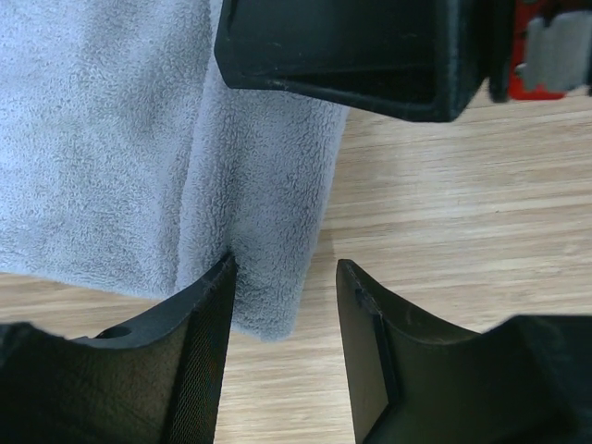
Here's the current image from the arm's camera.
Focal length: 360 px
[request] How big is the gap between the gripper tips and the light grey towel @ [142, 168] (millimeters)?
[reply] Close to 69 mm.
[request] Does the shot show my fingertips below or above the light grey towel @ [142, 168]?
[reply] The fingertips appear below the light grey towel @ [142, 168] in the shot.
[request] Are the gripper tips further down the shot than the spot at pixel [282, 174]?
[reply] Yes.
